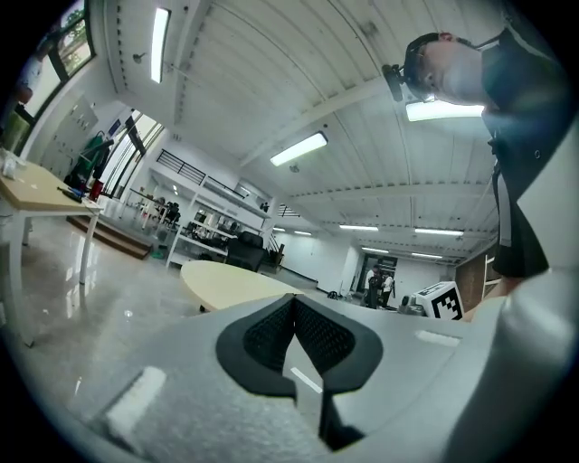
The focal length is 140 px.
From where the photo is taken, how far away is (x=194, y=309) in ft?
4.329

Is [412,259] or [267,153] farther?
[412,259]

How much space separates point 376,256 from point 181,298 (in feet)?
22.377

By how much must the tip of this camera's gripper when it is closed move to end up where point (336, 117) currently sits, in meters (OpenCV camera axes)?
(0.601, -1.566, 1.404)

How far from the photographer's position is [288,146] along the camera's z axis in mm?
2367

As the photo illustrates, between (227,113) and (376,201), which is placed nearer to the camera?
(227,113)

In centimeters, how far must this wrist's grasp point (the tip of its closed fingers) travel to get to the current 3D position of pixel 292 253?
654.8

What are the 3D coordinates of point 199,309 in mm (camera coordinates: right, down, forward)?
(-1125, 1008, 1343)

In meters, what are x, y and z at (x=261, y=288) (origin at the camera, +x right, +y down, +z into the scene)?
(-0.213, 0.437, 0.931)

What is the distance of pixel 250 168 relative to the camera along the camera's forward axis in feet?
11.546

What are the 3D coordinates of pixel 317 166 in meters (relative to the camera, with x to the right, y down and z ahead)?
(0.538, -1.277, 2.692)

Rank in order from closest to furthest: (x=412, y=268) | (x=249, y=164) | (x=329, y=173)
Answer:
1. (x=329, y=173)
2. (x=249, y=164)
3. (x=412, y=268)

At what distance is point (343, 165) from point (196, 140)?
335.7 centimetres

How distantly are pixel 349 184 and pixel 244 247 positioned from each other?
8.288 feet

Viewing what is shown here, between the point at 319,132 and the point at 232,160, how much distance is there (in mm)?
2581

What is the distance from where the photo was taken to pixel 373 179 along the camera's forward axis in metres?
2.384

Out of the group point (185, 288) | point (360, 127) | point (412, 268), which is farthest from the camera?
point (412, 268)

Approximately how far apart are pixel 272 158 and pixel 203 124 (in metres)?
1.857

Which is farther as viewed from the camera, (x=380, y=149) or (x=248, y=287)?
(x=380, y=149)

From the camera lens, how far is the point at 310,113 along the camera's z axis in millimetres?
1499

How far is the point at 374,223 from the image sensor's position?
163.44 inches

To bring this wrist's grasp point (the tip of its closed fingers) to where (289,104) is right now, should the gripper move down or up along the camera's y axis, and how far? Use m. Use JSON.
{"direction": "up", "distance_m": 1.787}

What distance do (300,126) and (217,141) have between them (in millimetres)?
2288

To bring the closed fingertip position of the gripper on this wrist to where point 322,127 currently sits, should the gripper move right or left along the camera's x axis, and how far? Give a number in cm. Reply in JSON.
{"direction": "right", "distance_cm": 45.9}

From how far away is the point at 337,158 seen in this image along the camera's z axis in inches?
89.37

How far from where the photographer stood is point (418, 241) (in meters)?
3.951

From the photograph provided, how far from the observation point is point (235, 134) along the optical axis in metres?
2.386
